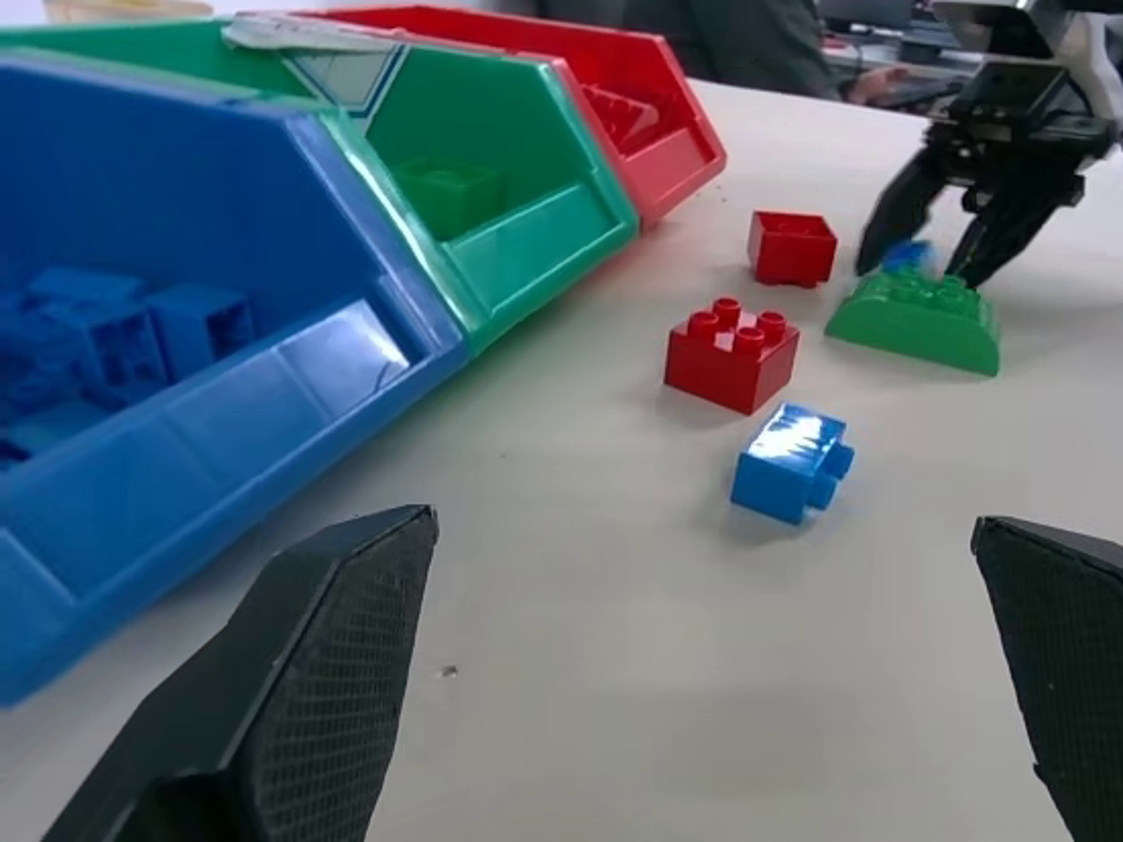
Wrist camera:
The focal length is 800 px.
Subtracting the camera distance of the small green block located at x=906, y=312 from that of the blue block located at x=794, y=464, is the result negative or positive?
negative
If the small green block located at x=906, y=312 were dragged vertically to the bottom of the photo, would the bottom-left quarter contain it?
no
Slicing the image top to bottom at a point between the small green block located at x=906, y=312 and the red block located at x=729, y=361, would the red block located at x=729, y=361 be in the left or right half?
left
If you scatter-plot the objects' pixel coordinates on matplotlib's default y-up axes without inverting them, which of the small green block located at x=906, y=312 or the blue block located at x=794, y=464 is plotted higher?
the blue block
